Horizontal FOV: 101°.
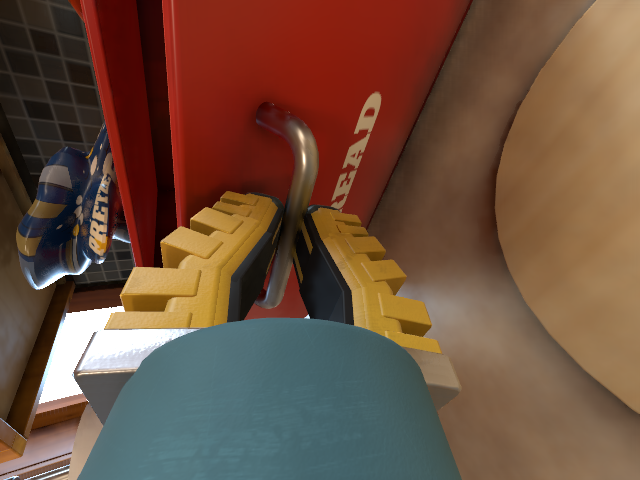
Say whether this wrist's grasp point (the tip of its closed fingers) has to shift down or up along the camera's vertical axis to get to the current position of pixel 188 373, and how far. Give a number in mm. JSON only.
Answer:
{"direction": "down", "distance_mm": 19}

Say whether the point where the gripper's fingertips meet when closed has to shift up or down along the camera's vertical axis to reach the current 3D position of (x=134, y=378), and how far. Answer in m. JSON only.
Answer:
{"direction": "down", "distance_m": 0.023}

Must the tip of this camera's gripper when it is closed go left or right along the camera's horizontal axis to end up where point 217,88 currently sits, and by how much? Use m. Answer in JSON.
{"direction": "left", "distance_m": 0.019}

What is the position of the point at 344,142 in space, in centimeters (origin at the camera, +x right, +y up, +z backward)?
(1.6, 6.2, -16.8)

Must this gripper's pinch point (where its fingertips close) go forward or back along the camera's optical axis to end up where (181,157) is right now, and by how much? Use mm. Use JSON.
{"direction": "back", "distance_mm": 27}

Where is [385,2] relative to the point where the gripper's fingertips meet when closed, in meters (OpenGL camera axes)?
(0.045, 0.114, -0.008)

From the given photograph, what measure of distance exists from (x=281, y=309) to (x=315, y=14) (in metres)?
0.214

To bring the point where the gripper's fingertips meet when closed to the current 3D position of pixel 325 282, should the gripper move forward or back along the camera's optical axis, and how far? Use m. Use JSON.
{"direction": "back", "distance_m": 0.025}

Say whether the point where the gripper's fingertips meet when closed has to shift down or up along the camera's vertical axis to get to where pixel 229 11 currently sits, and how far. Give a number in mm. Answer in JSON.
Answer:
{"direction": "up", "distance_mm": 67}

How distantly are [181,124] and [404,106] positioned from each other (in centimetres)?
18.0

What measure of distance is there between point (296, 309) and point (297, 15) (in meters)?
0.245

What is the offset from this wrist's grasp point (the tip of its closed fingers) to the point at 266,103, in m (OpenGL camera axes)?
(-0.007, 0.054, 0.015)

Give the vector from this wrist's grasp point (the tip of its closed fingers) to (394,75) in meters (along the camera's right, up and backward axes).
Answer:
(0.062, 0.107, -0.052)

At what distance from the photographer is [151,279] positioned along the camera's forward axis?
0.210ft

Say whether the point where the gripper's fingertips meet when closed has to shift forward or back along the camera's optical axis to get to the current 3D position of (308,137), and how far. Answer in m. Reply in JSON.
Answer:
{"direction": "back", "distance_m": 0.021}

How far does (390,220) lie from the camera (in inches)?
11.75

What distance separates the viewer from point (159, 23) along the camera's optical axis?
32.6 centimetres

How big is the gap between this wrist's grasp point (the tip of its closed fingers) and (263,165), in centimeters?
3.8

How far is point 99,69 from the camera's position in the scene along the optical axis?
0.506 feet

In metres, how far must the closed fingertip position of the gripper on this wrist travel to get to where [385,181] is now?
0.190
